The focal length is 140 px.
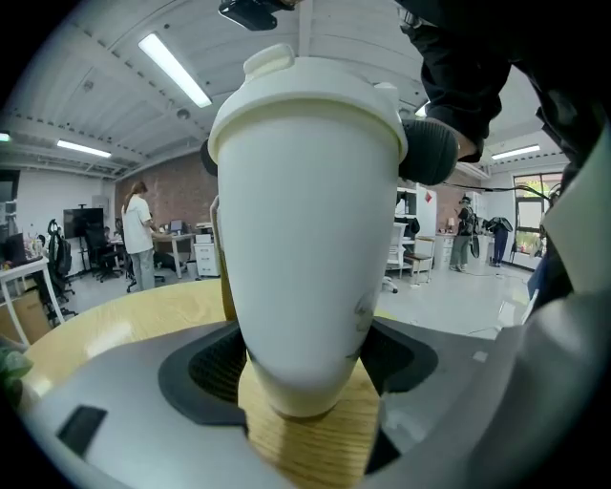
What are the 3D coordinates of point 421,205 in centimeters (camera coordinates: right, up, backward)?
(209.0, 72.2, -212.9)

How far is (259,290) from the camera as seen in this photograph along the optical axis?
0.314 feet

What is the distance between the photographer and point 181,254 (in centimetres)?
257.7

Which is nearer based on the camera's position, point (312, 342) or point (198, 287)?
point (312, 342)

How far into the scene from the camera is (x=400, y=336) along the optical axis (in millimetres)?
101

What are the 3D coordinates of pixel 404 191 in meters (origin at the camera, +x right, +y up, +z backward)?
(1.665, 0.914, -2.056)

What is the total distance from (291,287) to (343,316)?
0.142ft

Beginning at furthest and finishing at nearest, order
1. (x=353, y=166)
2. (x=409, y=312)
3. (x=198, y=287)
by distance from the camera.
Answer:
(x=409, y=312) > (x=198, y=287) > (x=353, y=166)

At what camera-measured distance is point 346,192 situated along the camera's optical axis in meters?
0.089

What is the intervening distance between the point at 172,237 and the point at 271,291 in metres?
2.937

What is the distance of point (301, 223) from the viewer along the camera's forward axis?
0.294 ft

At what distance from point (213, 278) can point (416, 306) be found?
3017 millimetres

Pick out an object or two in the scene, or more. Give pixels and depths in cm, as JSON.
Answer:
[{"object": "bottle", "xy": [305, 220], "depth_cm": 8.9}]

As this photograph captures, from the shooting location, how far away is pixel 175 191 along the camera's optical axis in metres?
2.460

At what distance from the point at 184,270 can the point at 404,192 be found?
170.95 inches

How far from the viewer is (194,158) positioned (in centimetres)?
238.5

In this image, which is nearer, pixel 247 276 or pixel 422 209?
pixel 247 276

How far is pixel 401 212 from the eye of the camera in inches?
82.39
